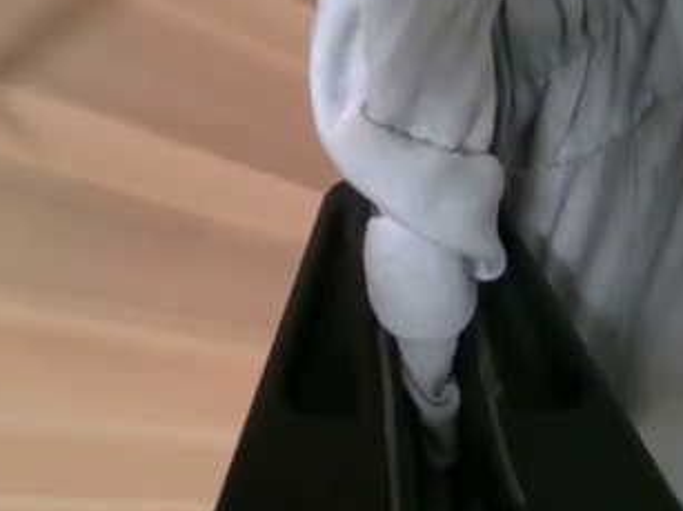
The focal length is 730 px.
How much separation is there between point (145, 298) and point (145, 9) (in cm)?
31.8

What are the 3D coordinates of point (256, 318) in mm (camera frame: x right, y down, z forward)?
(-103, 76, 880)

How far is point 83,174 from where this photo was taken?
0.644 metres

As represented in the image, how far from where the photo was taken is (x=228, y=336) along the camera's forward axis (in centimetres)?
87.6

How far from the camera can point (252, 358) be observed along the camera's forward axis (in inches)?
35.91

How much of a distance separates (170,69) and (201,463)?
1.890ft

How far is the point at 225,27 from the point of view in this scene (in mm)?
644

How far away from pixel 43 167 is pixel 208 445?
0.494 meters

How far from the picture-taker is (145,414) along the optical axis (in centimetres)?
88.6

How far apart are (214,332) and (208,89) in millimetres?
315

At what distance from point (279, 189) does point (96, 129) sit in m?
0.208

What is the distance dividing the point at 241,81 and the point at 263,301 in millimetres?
287

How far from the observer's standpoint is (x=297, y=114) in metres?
0.723

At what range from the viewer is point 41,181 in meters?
0.629

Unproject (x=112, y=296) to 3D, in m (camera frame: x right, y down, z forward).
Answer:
(-0.239, 0.043, 0.755)

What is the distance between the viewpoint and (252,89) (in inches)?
27.06

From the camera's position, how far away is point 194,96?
0.664 meters

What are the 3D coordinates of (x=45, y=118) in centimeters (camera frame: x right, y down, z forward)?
(-24.7, -11.4, 59.9)
